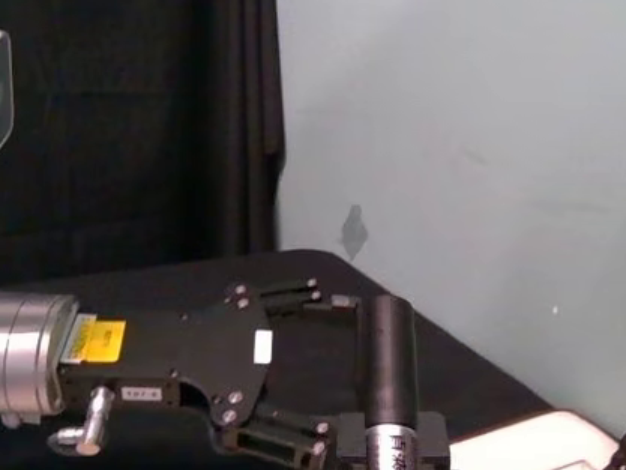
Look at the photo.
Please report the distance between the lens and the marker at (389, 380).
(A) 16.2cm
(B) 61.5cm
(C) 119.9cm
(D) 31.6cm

(A) 16.2cm

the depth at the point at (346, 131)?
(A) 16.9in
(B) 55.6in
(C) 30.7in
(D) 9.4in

(C) 30.7in

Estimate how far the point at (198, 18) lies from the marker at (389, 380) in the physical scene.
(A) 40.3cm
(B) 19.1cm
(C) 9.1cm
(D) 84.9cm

(D) 84.9cm

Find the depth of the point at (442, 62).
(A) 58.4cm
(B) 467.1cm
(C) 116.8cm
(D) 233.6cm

(A) 58.4cm

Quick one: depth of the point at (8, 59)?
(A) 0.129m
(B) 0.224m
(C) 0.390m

(B) 0.224m

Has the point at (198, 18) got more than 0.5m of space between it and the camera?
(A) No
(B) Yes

(B) Yes

